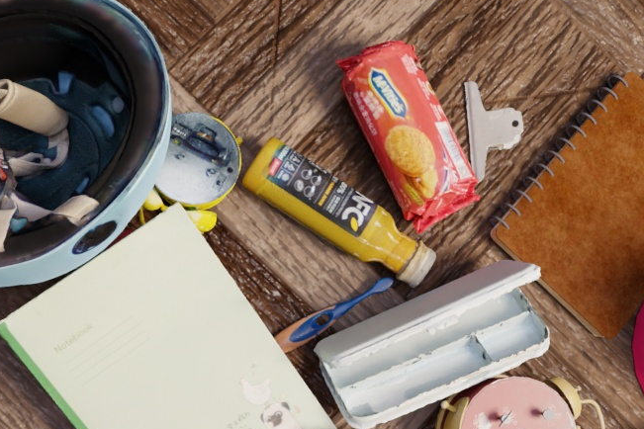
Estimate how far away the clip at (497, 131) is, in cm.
87.9
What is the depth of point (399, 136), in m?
0.80
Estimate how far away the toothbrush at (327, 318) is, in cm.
84.2
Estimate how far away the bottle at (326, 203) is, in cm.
83.1
